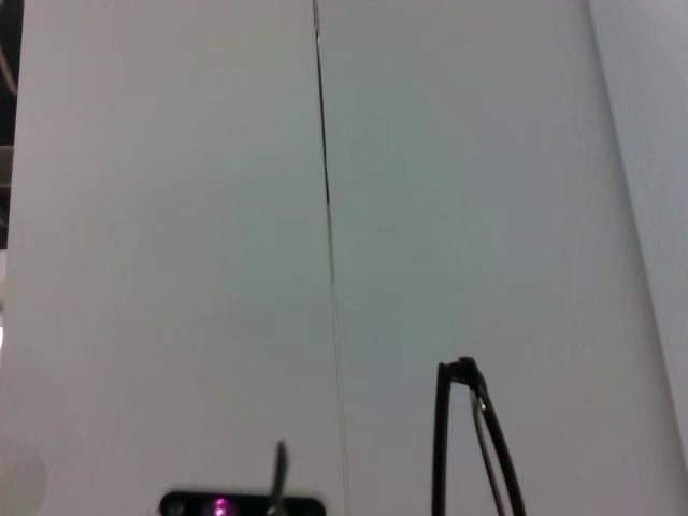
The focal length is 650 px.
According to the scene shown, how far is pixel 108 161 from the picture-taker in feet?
2.475

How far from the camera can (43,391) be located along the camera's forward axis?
689 mm

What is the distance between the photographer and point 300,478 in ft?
2.178

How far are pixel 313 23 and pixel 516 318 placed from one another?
0.428m

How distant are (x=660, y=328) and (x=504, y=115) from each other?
0.972ft

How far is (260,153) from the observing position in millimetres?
755

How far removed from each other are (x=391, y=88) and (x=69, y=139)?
0.382 m

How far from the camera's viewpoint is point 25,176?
2.472ft

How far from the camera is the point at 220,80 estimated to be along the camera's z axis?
2.558ft

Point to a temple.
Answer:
(442, 450)

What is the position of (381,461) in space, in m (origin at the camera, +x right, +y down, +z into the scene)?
(0.031, 0.209, 0.675)

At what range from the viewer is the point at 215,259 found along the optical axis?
2.373 ft

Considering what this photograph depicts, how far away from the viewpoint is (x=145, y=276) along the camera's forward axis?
71.9cm

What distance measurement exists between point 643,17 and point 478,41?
7.12 inches

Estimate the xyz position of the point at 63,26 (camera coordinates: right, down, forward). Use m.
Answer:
(-0.352, -0.287, 0.807)
